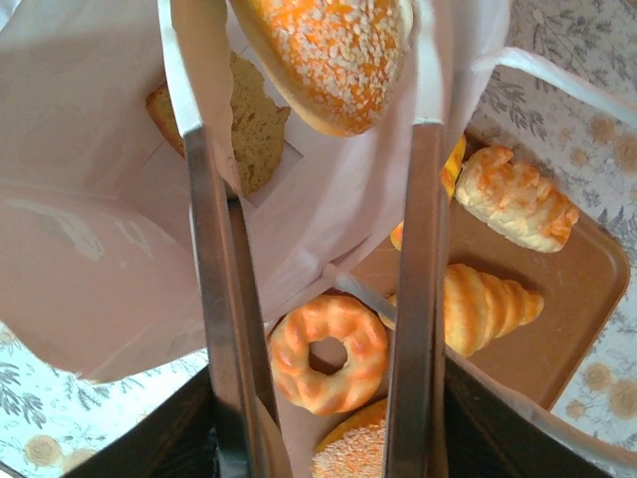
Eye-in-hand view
1. How much distance lies between the seeded oval roll at pixel column 333, row 55 and the point at column 96, row 398, point to point, in cm? Use a full sentence.
distance from the seeded oval roll at pixel column 333, row 55 to the point at column 96, row 398 is roughly 36.3 cm
2. distance camera the seeded oval roll at pixel column 333, row 55
Answer in cm. Use a full sentence.
Seen from the camera, the seeded oval roll at pixel column 333, row 55 lies at a depth of 10.8 cm.
3. dist the point at column 604, row 407 to the point at column 490, row 368, in cm? Use a full sentence.
Taking depth into account, the point at column 604, row 407 and the point at column 490, row 368 are 13.4 cm apart.
4. Relative to the camera, is the point at column 272, row 127 farther off than the point at column 490, row 368? Reply YES or NO.
NO
5. Estimate the camera's range to the point at column 355, row 312. Answer in cm. Use a full sentence.
Seen from the camera, the point at column 355, row 312 lies at a depth of 33.7 cm.
6. Compute the depth of the point at column 604, row 407 in camera coordinates. Answer in cm. Use a full sentence.
The point at column 604, row 407 lies at roughly 39.1 cm from the camera.
7. Distance, the point at column 272, row 127 to the point at column 355, row 312, in cm? Use a full sentence.
The 3D distance between the point at column 272, row 127 and the point at column 355, row 312 comes to 17.0 cm.
